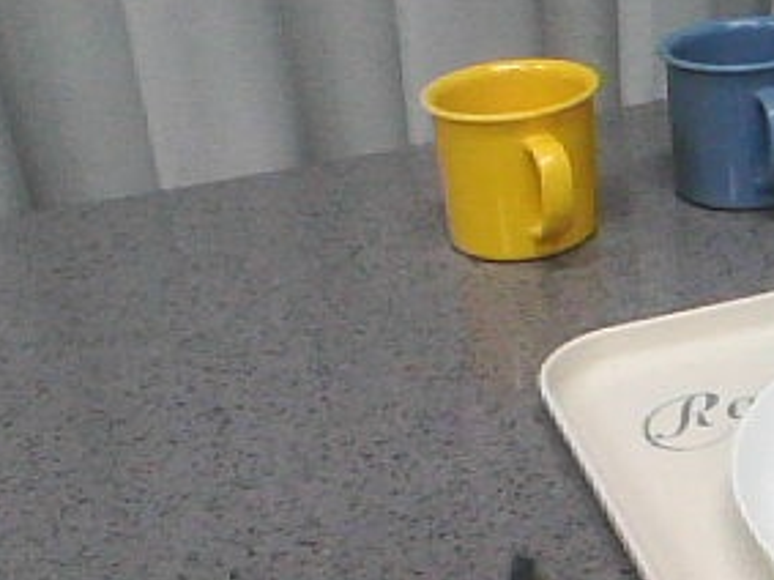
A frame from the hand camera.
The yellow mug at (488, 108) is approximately 6.9 cm in width.
